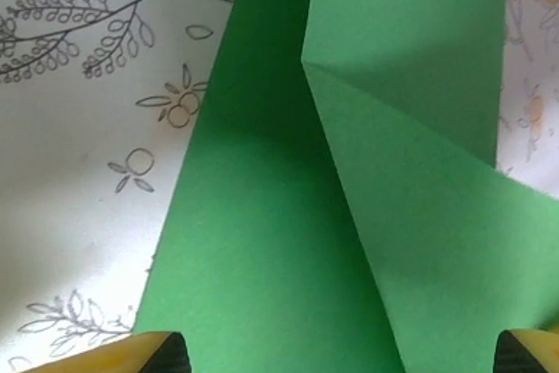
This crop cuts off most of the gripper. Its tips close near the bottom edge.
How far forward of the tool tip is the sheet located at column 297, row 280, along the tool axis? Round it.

Around 0.04 meters to go.

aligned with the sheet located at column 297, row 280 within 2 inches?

Yes

